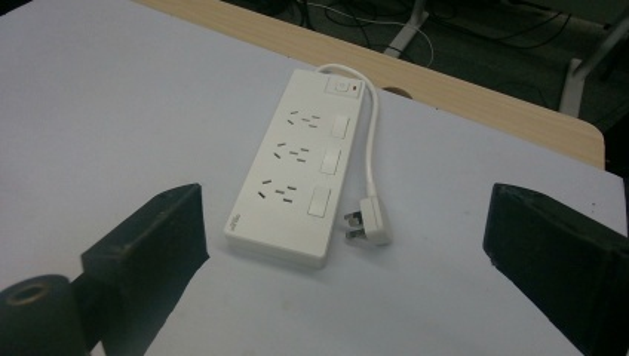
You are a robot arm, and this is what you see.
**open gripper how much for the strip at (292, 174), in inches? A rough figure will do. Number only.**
3

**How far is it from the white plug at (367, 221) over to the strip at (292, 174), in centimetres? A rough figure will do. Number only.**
8

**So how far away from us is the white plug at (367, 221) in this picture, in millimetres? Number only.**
261

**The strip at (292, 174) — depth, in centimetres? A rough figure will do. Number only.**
29

